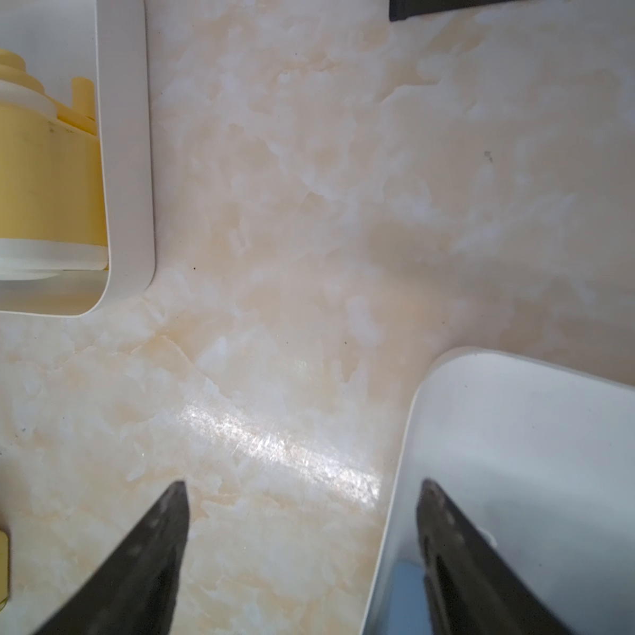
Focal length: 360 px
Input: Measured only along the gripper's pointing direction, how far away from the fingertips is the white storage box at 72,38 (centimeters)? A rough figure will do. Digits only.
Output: 20
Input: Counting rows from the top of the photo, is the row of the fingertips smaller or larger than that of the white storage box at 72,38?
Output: larger
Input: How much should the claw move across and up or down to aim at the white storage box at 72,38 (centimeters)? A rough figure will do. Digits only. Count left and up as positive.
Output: (+14, +13)
